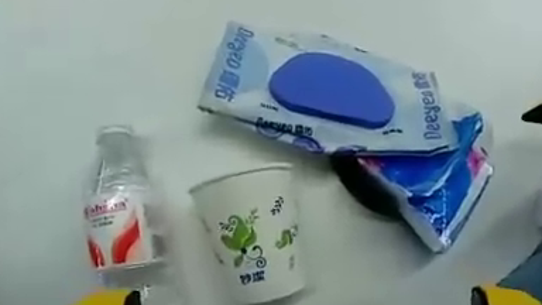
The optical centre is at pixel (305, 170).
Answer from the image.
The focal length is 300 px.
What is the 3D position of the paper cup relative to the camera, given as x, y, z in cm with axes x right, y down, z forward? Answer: -3.5, 2.7, 17.0
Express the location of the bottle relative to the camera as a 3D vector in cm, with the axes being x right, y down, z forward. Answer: -11.2, 3.1, 15.9
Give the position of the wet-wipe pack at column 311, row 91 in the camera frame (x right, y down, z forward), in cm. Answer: 0.5, -5.8, 24.2
